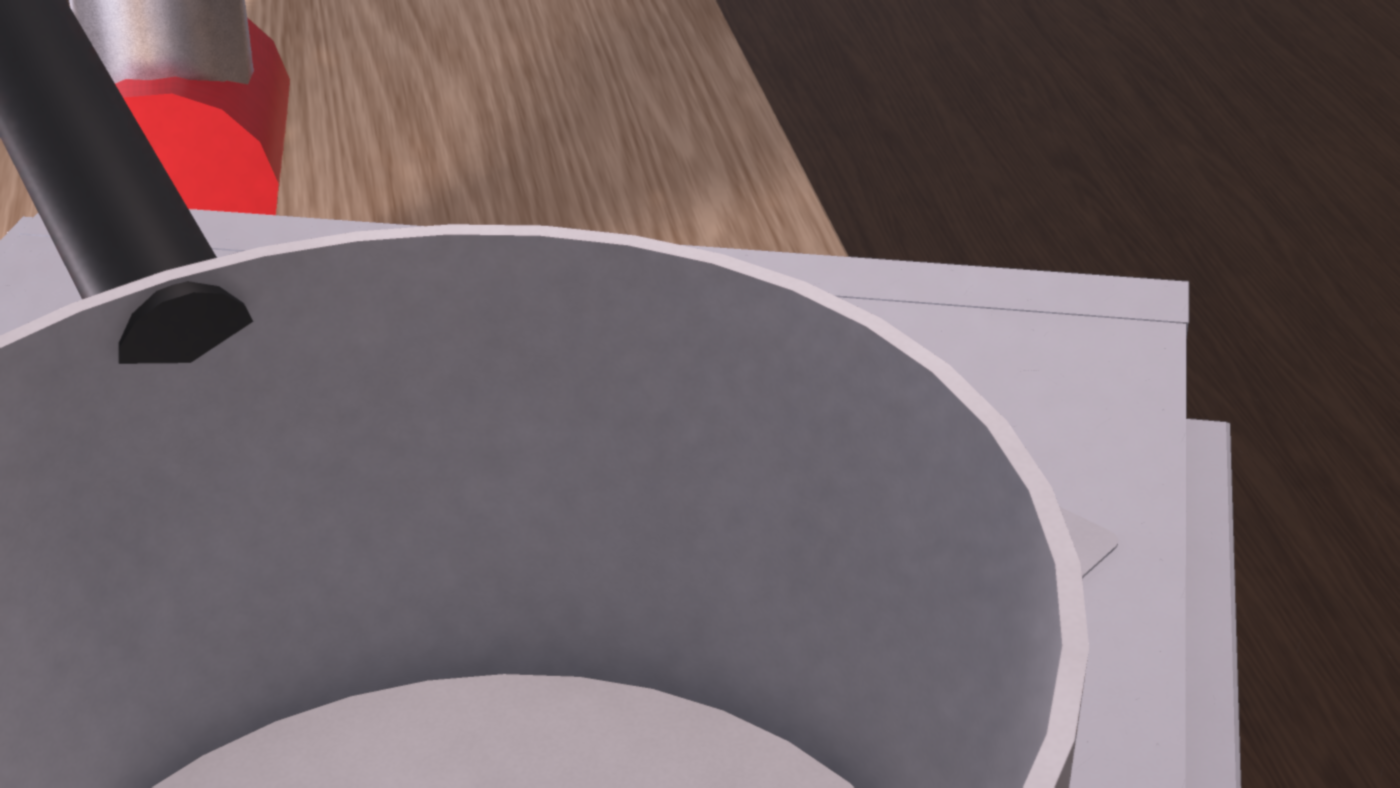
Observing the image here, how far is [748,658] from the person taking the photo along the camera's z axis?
331mm

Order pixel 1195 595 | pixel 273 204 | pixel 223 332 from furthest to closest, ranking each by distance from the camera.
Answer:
pixel 273 204, pixel 1195 595, pixel 223 332

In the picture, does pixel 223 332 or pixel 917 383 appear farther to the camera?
pixel 223 332

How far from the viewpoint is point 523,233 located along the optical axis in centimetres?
30.1

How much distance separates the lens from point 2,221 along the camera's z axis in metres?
1.195

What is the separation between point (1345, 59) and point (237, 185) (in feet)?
7.104

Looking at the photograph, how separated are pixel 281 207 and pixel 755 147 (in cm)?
29.9

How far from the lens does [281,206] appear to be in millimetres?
1197

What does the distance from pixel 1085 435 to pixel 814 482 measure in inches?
5.04

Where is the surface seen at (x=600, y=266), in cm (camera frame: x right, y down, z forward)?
(-1.5, -2.0, 30.0)

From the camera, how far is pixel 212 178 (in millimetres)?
915

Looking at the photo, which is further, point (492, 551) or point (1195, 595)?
point (1195, 595)

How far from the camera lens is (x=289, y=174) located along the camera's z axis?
1.230m

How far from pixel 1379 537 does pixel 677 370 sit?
172.2 cm

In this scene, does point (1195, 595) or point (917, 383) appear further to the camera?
point (1195, 595)

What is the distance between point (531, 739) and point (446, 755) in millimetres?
15

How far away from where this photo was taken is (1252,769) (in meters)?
1.648

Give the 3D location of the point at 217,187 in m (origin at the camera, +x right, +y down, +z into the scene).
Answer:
(-0.228, -0.098, 0.918)

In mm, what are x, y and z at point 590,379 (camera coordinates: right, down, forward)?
(-18, -2, 313)

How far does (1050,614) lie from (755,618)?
0.096 m

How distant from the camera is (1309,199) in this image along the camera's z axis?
2.419m

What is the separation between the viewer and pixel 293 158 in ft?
4.092

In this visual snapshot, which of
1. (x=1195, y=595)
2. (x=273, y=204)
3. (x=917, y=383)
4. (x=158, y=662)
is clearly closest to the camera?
(x=917, y=383)
